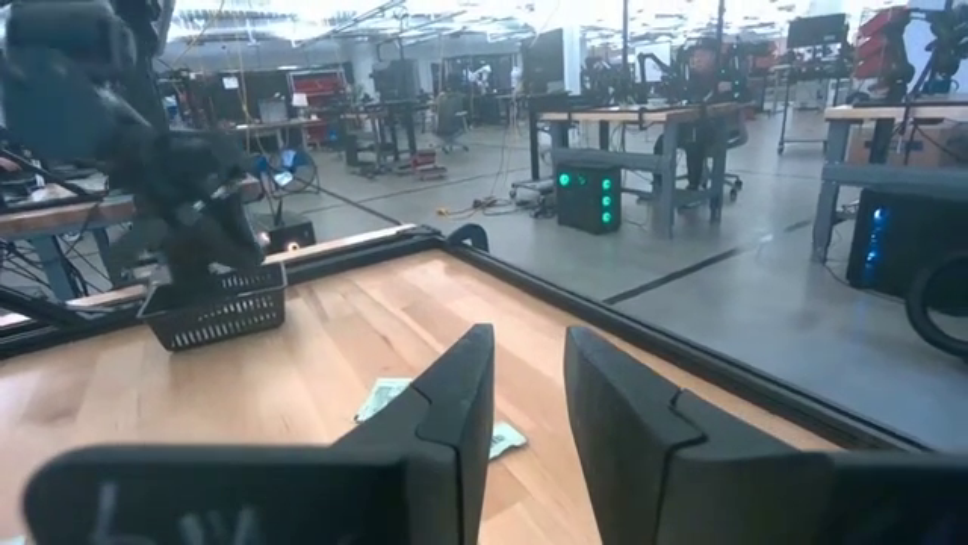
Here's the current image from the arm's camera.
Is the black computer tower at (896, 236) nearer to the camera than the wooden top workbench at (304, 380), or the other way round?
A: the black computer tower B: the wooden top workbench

B: the wooden top workbench

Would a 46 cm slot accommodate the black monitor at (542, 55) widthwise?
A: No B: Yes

B: Yes

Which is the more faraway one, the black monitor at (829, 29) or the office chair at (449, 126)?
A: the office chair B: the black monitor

A: the office chair

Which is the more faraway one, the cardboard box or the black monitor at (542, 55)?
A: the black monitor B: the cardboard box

A: the black monitor

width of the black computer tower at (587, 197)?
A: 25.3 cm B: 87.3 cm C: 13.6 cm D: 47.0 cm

D: 47.0 cm

